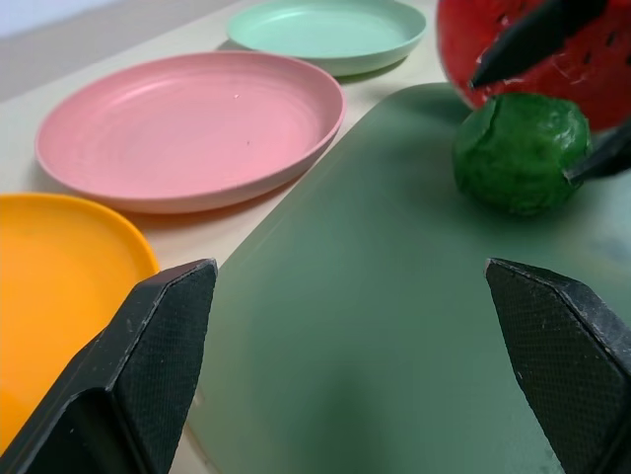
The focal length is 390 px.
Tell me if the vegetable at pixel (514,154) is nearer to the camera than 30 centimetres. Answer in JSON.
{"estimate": true}
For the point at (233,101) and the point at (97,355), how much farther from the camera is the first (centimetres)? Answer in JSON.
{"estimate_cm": 24.8}
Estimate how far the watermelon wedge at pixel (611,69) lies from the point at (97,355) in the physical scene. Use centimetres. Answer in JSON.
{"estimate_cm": 26.4}
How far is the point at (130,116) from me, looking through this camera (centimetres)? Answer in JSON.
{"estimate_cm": 29.9}
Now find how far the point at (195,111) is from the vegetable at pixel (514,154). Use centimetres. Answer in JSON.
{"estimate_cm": 23.2}
